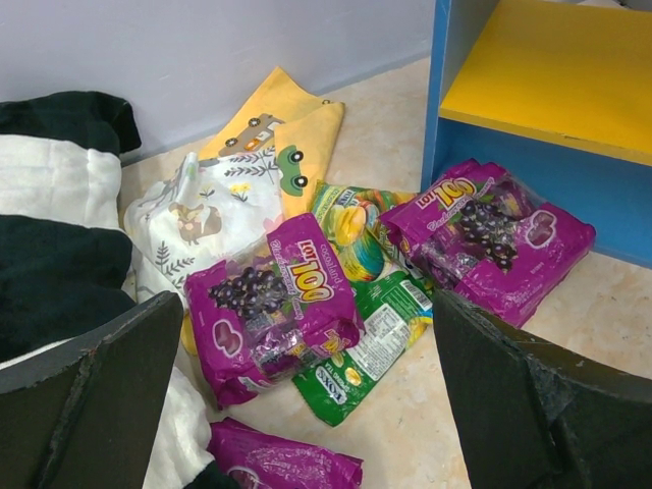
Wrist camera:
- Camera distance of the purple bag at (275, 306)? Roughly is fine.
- 408 millimeters
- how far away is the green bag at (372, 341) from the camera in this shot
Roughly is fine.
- 419 millimeters
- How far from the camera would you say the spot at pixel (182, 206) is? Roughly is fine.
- 527 millimeters
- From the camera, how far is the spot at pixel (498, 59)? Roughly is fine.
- 449 millimeters
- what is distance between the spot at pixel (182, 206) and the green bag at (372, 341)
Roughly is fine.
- 279 millimeters
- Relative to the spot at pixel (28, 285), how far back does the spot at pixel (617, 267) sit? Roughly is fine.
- 131 millimeters
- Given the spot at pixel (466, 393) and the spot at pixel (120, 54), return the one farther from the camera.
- the spot at pixel (120, 54)
